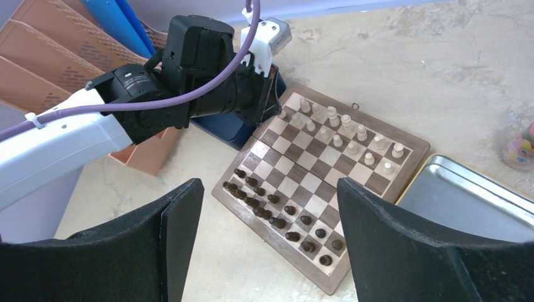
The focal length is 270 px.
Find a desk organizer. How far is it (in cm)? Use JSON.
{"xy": [58, 50], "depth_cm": 63.0}
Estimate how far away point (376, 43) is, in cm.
56.3
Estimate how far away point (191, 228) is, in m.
0.128
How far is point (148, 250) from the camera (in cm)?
8.4
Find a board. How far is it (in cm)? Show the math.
Position in the image: (297, 165)
Endpoints: (270, 245), (361, 112)
Apparent size = sqrt((361 - 270)^2 + (245 - 112)^2) = 161 px
Physical size ≈ 28.7 cm
Depth = focal length * physical size / apparent size = 270 * 28.7 / 161 = 48.1 cm
